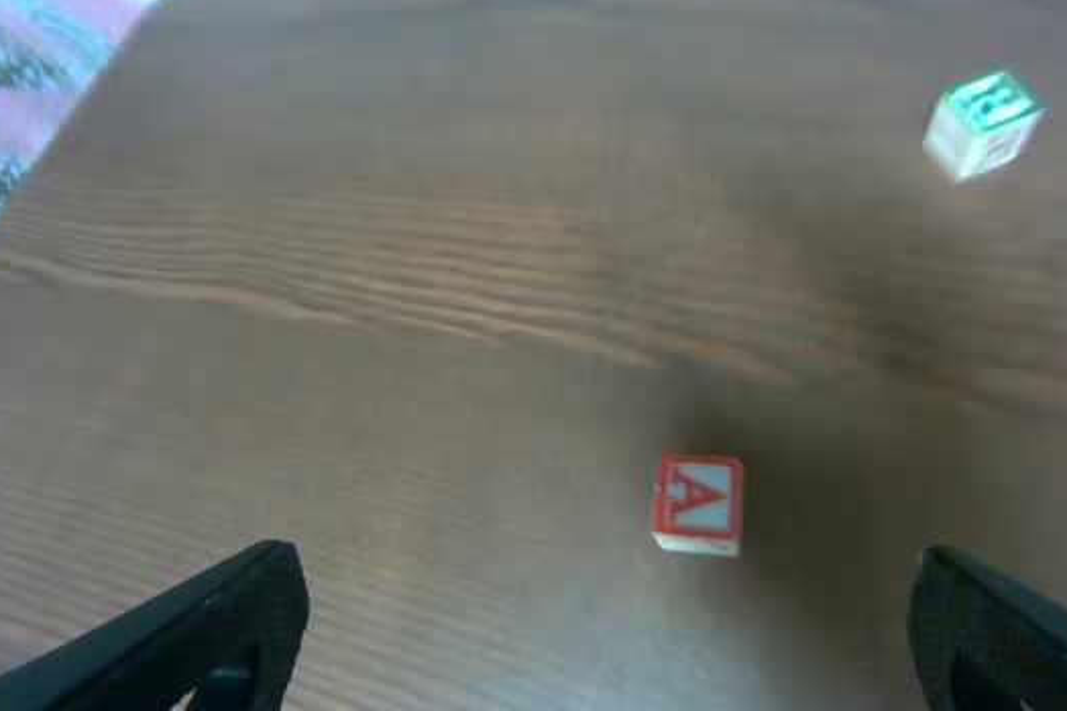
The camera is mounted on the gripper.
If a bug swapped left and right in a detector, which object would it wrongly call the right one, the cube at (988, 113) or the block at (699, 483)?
the block
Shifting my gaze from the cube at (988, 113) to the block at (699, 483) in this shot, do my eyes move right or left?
left
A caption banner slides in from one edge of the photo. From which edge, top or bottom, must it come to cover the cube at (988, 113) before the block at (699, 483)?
top
